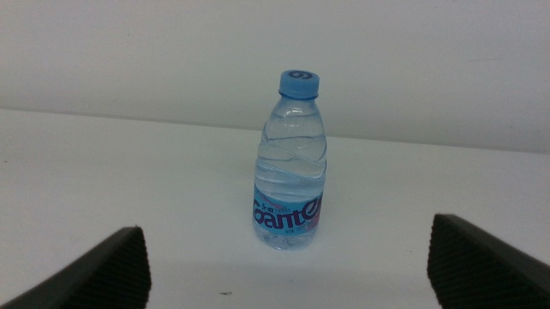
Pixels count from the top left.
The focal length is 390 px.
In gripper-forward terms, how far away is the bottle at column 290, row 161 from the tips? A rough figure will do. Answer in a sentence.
The along-axis distance from the fingertips to the bottle at column 290, row 161 works out to 8 in.
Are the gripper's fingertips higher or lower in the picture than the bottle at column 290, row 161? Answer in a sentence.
In the picture, the gripper's fingertips appear lower than the bottle at column 290, row 161.
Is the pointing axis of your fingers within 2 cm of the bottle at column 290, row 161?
no
